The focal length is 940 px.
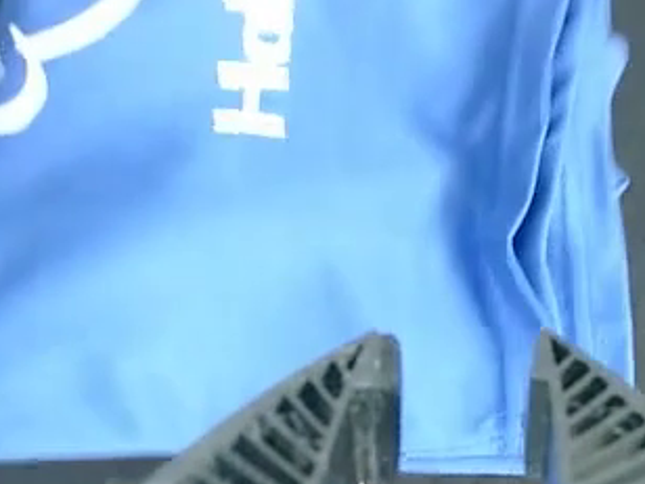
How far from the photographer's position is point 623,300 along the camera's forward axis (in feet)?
0.90

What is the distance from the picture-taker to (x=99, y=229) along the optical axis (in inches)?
10.35

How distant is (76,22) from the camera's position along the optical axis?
273 mm

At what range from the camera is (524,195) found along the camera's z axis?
26.1 cm

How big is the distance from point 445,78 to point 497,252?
0.06 metres

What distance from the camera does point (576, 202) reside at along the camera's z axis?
0.895ft

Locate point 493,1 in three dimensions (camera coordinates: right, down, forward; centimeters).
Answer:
(5.1, -7.2, 27.7)

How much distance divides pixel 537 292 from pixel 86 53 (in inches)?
5.56

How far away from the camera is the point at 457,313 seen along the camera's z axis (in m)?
0.27

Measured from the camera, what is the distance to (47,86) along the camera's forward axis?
27.1cm

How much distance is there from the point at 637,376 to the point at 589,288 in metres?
0.03

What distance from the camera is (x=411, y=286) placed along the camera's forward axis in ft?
0.90

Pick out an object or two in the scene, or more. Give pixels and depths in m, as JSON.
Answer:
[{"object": "blue shirt", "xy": [254, 225], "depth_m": 0.269}]

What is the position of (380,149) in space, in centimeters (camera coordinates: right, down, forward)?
(1.7, -2.7, 27.6)

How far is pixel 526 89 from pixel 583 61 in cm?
2.1
